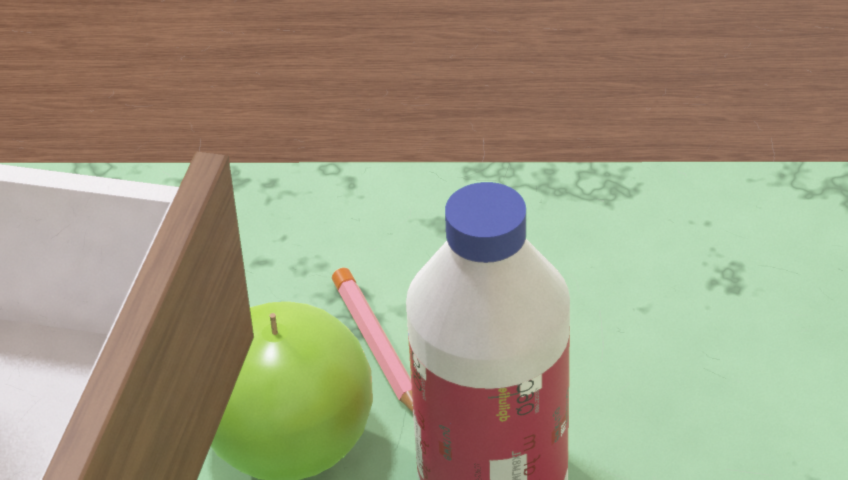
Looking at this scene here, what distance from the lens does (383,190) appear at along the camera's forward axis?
39.06 inches

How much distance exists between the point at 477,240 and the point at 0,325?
18.6 centimetres

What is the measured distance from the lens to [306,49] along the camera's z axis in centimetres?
257.7

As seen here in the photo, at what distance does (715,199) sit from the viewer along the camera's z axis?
3.207 ft

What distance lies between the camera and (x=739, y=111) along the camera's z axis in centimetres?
245.5

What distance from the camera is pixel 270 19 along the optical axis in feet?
8.615

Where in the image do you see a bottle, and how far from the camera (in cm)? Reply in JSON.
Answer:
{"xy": [489, 347], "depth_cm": 75.7}

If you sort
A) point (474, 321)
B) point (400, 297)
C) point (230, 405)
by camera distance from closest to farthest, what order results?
point (474, 321)
point (230, 405)
point (400, 297)

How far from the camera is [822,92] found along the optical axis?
8.119 ft

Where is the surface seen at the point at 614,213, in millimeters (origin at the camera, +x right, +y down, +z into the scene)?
(91, -13, 973)

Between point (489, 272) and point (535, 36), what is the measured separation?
6.070ft

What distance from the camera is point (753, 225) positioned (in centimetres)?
96.3

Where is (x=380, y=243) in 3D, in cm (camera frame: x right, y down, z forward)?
(-2.1, 0.2, 96.5)

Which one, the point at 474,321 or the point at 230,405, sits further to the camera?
the point at 230,405

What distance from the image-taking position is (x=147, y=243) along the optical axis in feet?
2.386

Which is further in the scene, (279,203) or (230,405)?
(279,203)

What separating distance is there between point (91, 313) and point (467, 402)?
146 mm

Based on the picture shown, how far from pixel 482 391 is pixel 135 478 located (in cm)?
16.9
